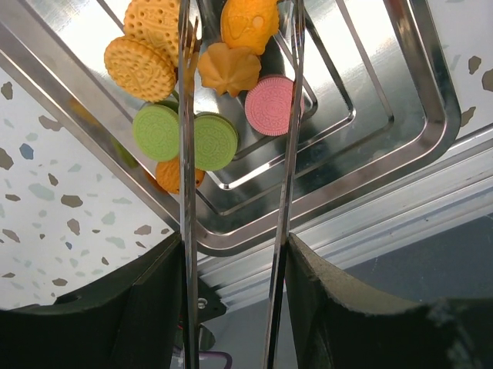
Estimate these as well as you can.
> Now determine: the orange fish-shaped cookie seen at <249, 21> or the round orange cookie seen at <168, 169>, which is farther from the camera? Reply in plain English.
Ranking the orange fish-shaped cookie seen at <249, 21> and the round orange cookie seen at <168, 169> by depth, the farther comes out as the round orange cookie.
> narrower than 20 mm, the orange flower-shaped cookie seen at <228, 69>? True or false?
False.
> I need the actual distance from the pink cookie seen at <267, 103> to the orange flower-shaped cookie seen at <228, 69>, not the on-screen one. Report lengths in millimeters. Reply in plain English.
The Euclidean distance from the pink cookie seen at <267, 103> to the orange flower-shaped cookie seen at <228, 69> measures 41 mm.
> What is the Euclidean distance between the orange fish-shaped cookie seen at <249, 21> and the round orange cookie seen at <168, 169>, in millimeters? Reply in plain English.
The actual distance between the orange fish-shaped cookie seen at <249, 21> and the round orange cookie seen at <168, 169> is close to 132 mm.
